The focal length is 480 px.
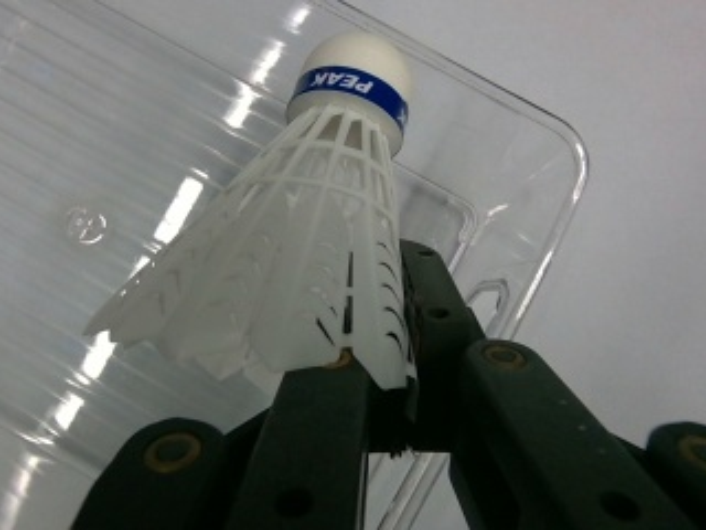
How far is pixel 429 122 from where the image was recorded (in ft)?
0.604

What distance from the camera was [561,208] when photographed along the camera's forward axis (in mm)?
185

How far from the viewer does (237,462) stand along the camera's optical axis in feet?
0.203

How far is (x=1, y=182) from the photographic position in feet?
0.570

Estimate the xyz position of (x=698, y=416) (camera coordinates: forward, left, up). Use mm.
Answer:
(183, -131, -57)

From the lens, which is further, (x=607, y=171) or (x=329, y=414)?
(x=607, y=171)

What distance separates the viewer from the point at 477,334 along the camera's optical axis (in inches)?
3.28

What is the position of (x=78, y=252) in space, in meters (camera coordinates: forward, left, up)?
(0.174, 0.101, 0.004)

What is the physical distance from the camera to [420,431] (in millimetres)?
79

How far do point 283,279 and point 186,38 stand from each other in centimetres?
14.2

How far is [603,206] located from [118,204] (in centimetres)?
18.4

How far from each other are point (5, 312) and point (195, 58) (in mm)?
117

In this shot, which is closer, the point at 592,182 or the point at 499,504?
the point at 499,504

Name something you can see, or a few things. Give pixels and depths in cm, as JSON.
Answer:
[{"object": "shuttlecock", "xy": [303, 248], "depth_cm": 8.4}]

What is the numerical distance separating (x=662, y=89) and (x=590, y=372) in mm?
115

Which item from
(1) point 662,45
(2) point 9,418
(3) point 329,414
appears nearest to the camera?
(3) point 329,414

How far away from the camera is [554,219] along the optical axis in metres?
0.184

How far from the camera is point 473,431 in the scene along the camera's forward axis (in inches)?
2.82
